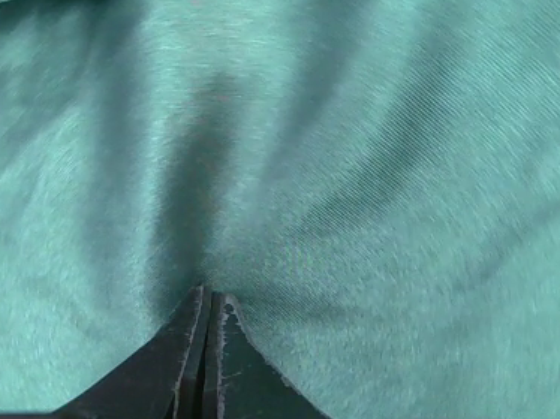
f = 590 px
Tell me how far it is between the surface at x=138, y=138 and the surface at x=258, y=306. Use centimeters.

5.2

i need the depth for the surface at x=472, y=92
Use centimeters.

13.6

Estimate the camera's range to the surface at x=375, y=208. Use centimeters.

14.3

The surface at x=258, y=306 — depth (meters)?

0.150

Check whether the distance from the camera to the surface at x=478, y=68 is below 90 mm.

no

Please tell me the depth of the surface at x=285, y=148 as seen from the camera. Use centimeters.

14.2

